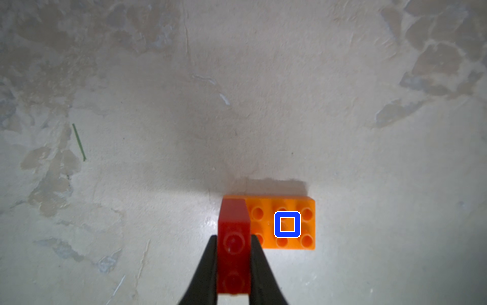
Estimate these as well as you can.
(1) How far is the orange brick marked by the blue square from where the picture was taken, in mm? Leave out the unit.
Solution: 119
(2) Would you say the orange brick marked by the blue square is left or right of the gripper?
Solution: right
